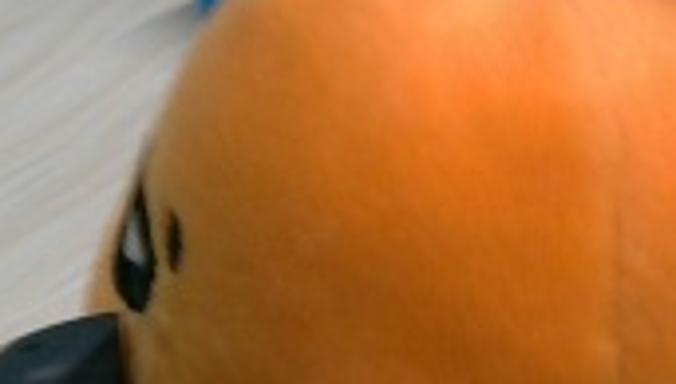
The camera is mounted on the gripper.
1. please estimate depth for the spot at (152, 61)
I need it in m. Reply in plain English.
Measured from the camera, the spot at (152, 61) is 0.326 meters away.
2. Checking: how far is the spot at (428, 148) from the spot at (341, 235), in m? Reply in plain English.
The Euclidean distance from the spot at (428, 148) to the spot at (341, 235) measures 0.009 meters.
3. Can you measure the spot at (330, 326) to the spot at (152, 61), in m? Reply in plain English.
The vector from the spot at (330, 326) to the spot at (152, 61) has a length of 0.274 meters.
